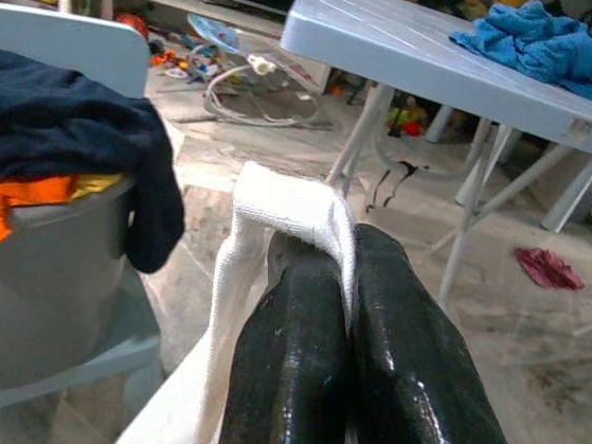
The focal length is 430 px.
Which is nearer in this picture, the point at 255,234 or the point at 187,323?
the point at 255,234

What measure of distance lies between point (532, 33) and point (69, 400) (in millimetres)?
1055

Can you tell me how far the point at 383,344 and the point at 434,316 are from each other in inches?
0.40

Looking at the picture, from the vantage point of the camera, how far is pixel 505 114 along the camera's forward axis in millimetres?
534

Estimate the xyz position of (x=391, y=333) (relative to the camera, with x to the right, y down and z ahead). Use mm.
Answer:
(13, 15, 59)

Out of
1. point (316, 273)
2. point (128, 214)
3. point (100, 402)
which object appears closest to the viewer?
point (316, 273)

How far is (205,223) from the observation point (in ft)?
4.456

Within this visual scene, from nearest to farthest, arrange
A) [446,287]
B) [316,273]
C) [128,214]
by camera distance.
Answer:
[316,273]
[128,214]
[446,287]

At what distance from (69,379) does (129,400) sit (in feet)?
0.597

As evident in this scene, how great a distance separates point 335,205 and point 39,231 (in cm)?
39.0

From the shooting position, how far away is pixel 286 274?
7.1cm

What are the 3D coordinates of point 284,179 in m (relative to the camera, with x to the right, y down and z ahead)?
(-0.002, -0.009, 0.089)

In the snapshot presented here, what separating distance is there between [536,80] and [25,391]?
2.769ft

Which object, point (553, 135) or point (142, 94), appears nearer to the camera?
point (553, 135)

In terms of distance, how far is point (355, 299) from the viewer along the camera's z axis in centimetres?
6.6

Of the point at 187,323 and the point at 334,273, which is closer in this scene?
the point at 334,273

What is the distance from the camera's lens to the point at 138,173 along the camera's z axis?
44.5cm

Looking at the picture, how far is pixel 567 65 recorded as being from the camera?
2.073 feet

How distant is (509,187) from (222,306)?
1.029 m

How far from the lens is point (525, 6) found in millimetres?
698

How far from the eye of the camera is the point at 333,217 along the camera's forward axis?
0.254 feet

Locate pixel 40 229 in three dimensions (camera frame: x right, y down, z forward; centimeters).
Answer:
(-22.6, 0.7, 38.7)

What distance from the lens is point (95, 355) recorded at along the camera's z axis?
61.3cm
